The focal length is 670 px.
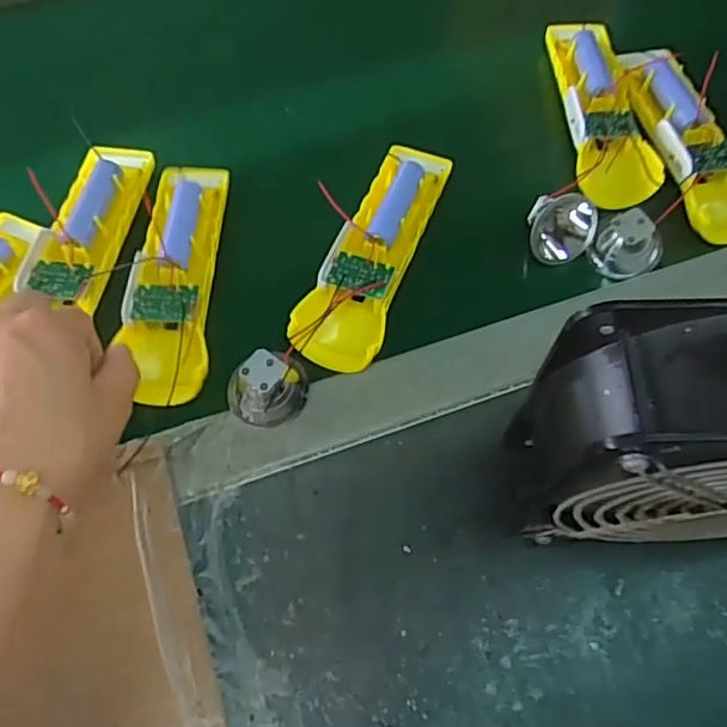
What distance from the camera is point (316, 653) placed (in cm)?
31.2

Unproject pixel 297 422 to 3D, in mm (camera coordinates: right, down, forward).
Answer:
(-36, 32, 358)

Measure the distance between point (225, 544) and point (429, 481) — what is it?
107 mm

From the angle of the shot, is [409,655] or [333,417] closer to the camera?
[409,655]

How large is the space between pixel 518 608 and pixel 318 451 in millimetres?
125

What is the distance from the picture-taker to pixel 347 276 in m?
0.37

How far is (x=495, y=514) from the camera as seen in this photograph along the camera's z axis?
13.04 inches

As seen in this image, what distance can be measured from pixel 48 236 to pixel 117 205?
0.04 m

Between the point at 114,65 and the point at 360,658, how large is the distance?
1.742 feet

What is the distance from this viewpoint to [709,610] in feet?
1.04

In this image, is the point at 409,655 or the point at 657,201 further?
the point at 657,201

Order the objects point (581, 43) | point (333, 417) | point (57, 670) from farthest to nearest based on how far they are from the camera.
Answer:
point (581, 43), point (333, 417), point (57, 670)

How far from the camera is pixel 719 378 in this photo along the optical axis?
8.34 inches

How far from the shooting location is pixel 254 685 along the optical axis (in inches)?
11.95

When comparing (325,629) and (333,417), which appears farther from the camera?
(333,417)

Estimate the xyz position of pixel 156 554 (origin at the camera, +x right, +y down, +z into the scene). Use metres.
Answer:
(-0.100, 0.092, 0.322)

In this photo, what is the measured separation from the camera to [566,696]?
30.1cm

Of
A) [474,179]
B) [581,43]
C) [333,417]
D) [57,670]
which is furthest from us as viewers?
[474,179]

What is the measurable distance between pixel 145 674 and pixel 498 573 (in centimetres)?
17.0

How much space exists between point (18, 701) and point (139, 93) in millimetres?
502

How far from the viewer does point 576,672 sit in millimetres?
306

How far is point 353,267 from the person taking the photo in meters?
0.37

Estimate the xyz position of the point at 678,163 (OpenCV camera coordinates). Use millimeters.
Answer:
(184, -117, 389)
